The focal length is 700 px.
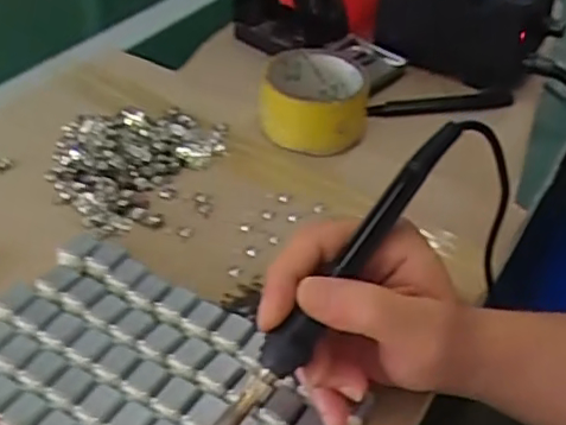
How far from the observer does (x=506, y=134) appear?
0.578 m

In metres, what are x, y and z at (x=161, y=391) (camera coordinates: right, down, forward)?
(-0.064, 0.094, 0.369)

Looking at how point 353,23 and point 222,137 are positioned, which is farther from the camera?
point 353,23

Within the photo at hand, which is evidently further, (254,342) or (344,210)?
(344,210)

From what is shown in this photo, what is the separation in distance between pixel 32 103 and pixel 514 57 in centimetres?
40.8

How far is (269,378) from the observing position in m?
0.309

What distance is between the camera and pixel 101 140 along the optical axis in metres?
0.536

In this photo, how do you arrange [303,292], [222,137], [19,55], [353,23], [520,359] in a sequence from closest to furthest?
[303,292], [520,359], [222,137], [353,23], [19,55]

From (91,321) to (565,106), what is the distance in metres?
0.497

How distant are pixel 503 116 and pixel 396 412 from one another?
322 millimetres

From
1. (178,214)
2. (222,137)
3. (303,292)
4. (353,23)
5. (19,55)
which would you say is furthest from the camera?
(19,55)

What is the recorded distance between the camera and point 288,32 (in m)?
0.687

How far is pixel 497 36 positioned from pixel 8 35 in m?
0.789

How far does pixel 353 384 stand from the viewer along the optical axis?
338 mm

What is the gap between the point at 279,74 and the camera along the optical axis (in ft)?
1.916

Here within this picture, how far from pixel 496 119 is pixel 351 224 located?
12.94 inches

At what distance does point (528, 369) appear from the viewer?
1.166ft

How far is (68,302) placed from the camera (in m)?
0.407

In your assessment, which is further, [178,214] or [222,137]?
[222,137]

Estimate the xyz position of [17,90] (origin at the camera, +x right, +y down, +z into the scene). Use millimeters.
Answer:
(-219, -100, 581)

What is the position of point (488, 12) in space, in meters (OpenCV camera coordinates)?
(0.173, -0.168, 0.584)

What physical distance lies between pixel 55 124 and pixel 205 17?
0.665ft

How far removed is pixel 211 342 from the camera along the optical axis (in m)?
0.394
